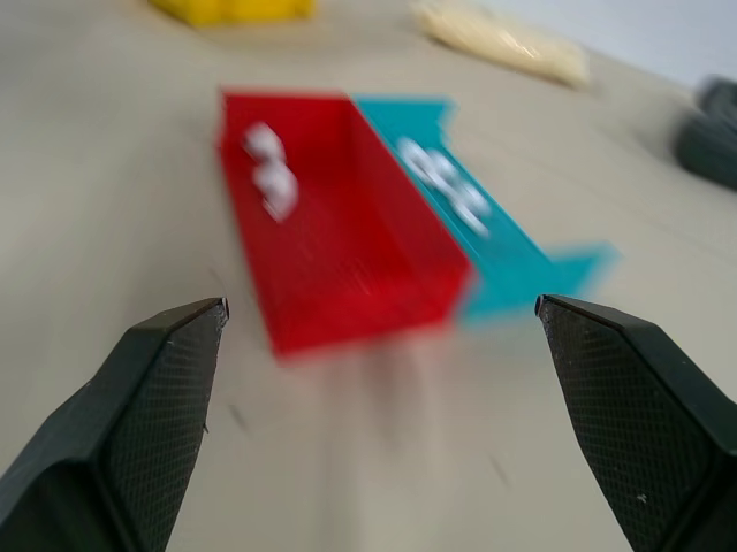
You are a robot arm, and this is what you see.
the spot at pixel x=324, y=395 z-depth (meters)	0.182
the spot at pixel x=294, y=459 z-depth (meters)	0.159
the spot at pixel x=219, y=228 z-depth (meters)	0.241
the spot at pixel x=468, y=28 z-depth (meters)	0.516
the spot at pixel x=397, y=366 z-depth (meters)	0.195
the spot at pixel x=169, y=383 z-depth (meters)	0.071
